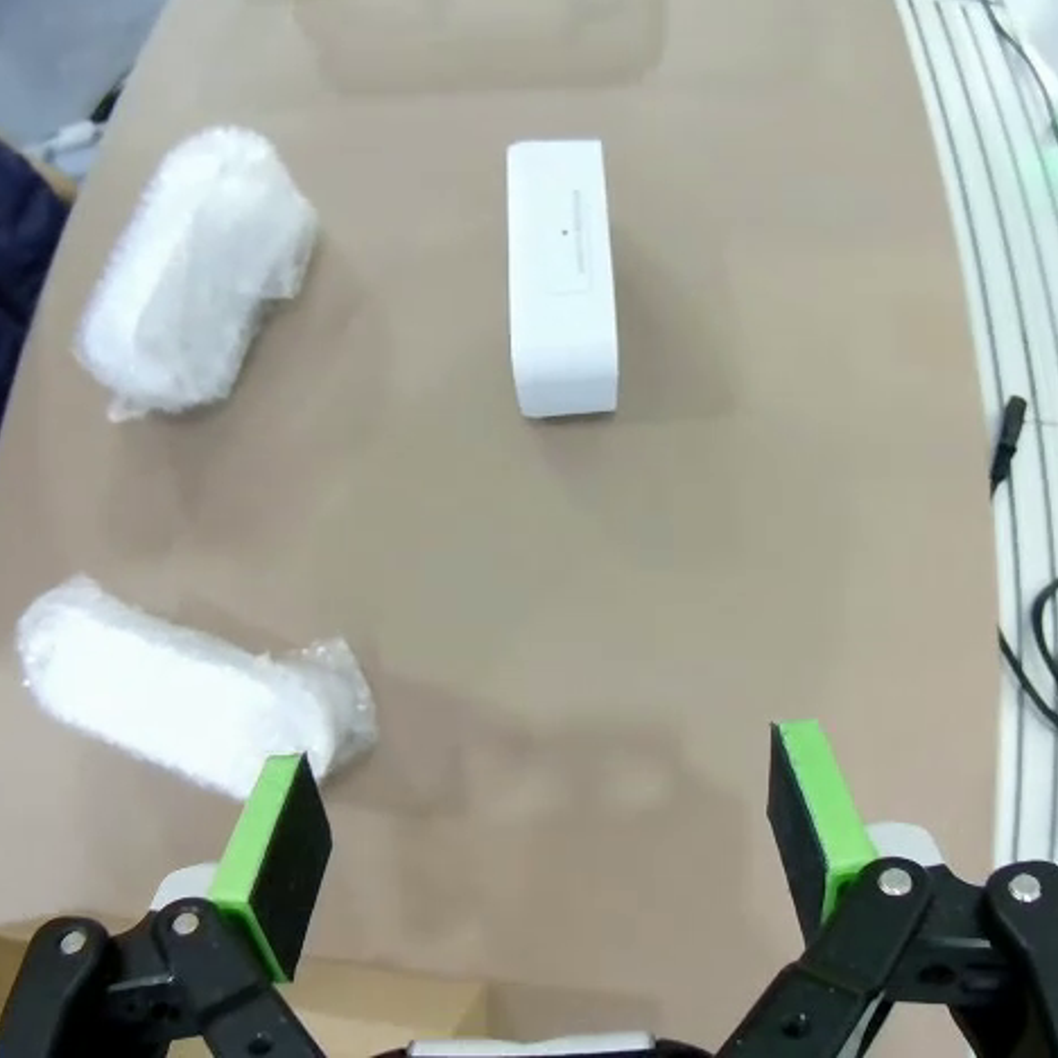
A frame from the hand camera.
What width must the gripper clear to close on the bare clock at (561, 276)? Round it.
2 inches
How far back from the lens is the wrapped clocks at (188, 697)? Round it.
13 inches
